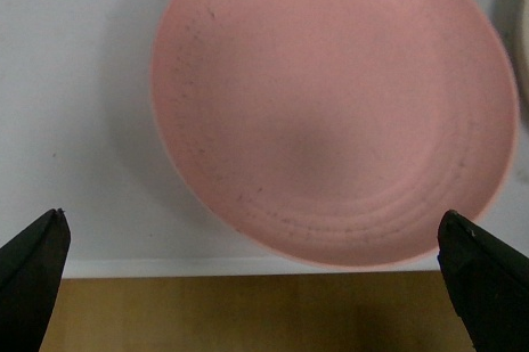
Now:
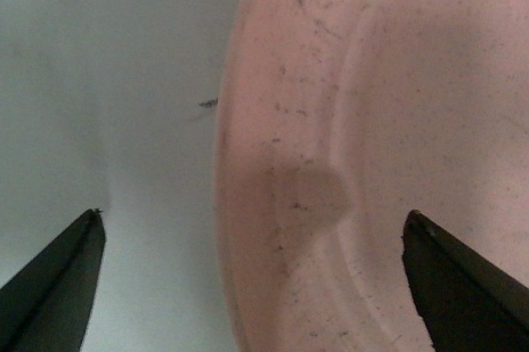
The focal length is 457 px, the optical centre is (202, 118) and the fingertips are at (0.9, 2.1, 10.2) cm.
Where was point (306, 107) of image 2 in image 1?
[186, 62]
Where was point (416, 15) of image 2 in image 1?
[232, 39]
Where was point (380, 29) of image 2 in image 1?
[218, 43]
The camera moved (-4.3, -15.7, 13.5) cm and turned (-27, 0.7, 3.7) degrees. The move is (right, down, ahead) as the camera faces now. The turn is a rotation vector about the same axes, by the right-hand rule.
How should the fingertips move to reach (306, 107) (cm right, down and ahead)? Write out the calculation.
In image 1: (186, 62)
Lens distortion: small
With the camera's turn undone = (186, 62) rotated by (27, -0.7, -3.7) degrees = (164, -188)
Disparity in y = -188 - 107 = -295 px
Pixels from centre = -188 - 118 = -306 px
Depth = (focal length * move down - pixels from centre * move ahead) / disparity = (457 * (-15.7) - (-306) * 13.5) / (-295) = (-7174.9 - (-4131)) / (-295) = -3043.9 / (-295) = 10.3 cm
Right of the camera = (x - centre x) * depth / focal length = (306 - 202) * 10.3 / 457 = 2.3 cm
Down from the camera = (y - centre y) * depth / focal length = (107 - 118) * 10.3 / 457 = -0.2 cm
Offset = (right, down, depth) - fingertips = (2.3, -0.2, 10.3) - (0.9, 2.1, 10.2) = (1.4, -2.3, 0.1) cm
Is that point where the fingertips would close? no
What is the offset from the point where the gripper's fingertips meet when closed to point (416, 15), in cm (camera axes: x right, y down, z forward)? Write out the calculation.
In image 1: (232, 39)
Lens distortion: small
With the camera's turn undone = (232, 39) rotated by (27, -0.7, -3.7) degrees = (218, -226)
Disparity in y = -226 - 15 = -241 px
Pixels from centre = -226 - 118 = -344 px
Depth = (focal length * move down - pixels from centre * move ahead) / disparity = (457 * (-15.7) - (-344) * 13.5) / (-241) = (-7174.9 - (-4644)) / (-241) = -2530.9 / (-241) = 10.5 cm
Right of the camera = (x - centre x) * depth / focal length = (416 - 202) * 10.5 / 457 = 4.9 cm
Down from the camera = (y - centre y) * depth / focal length = (15 - 118) * 10.5 / 457 = -2.4 cm
Offset = (right, down, depth) - fingertips = (4.9, -2.4, 10.5) - (0.9, 2.1, 10.2) = (4.0, -4.5, 0.3) cm
Is that point where the fingertips would close? no
